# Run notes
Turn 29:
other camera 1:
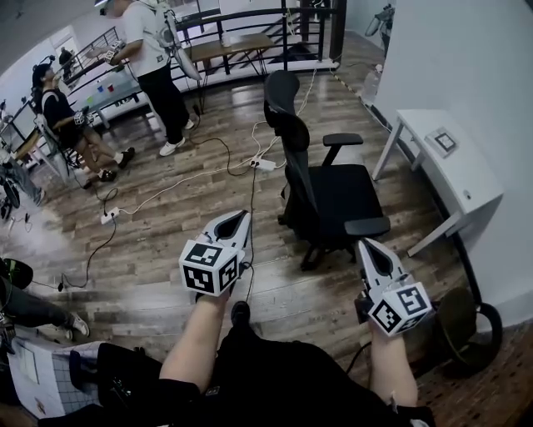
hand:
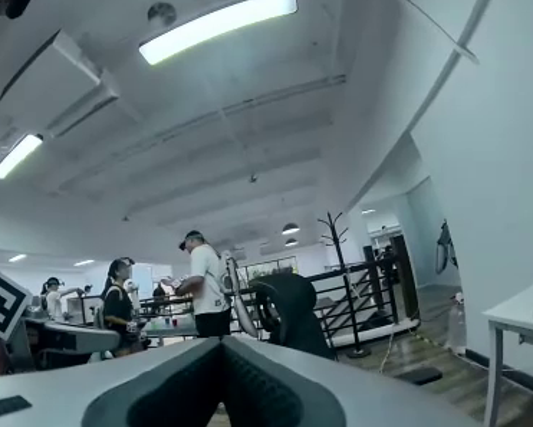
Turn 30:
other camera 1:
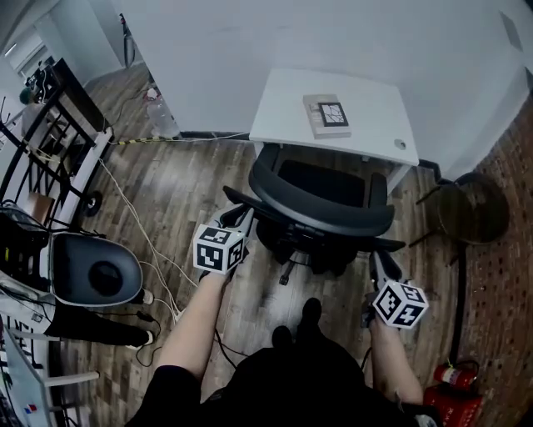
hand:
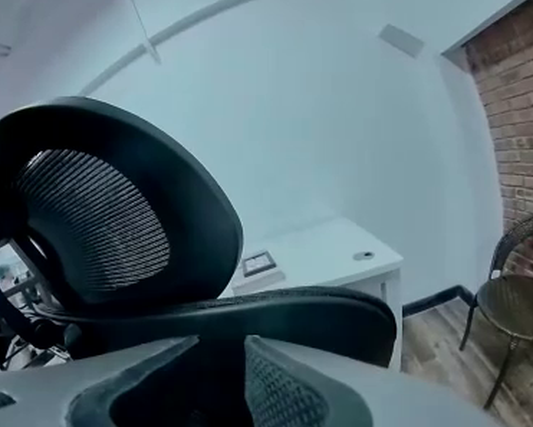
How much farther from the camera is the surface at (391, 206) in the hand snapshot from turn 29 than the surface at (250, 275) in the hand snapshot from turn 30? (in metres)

4.53m.

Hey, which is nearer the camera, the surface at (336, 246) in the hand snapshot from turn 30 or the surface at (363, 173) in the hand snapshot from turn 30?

The surface at (336, 246) in the hand snapshot from turn 30.

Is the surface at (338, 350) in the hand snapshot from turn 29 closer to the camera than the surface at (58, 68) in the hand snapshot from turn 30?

No.

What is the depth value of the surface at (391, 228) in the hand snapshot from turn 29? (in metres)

5.06m.

